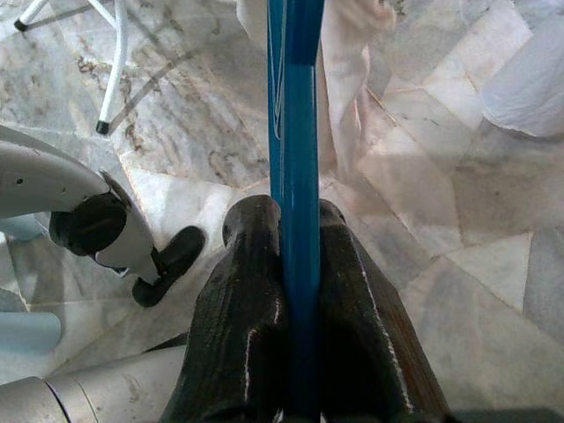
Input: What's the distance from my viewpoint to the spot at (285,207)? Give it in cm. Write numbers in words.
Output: six centimetres
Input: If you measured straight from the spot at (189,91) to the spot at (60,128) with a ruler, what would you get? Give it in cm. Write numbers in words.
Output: thirty-three centimetres
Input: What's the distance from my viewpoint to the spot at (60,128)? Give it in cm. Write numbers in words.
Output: eighty-eight centimetres
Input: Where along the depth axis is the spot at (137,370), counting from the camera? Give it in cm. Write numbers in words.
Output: twenty-four centimetres
